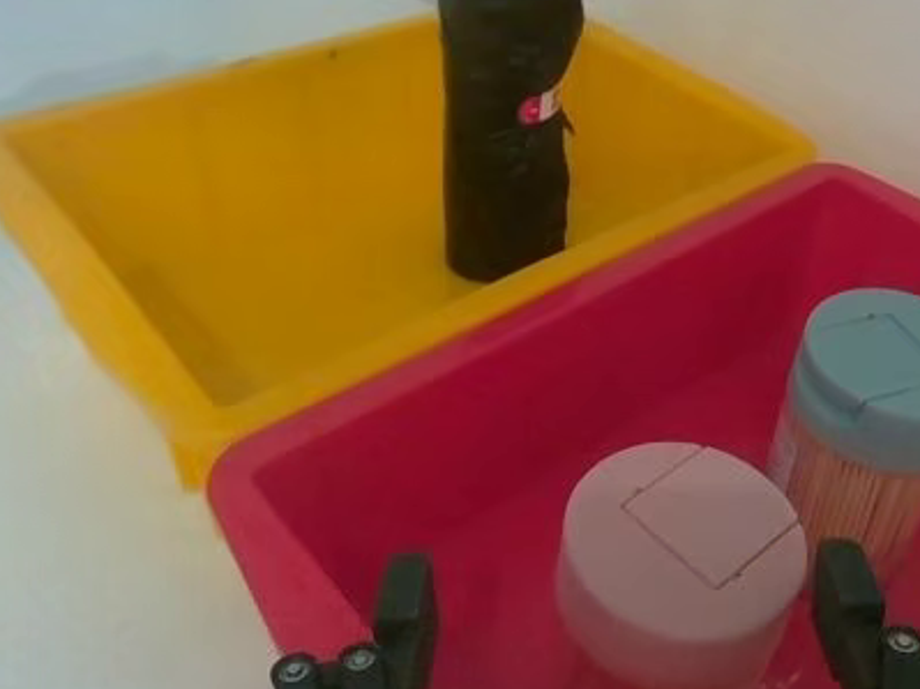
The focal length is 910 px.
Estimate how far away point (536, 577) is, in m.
0.256
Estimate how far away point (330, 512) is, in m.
0.221
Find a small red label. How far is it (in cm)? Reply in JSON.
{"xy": [538, 109], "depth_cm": 30.2}
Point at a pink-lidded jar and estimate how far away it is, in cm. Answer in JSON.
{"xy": [681, 565], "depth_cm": 17.1}
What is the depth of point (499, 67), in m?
0.285
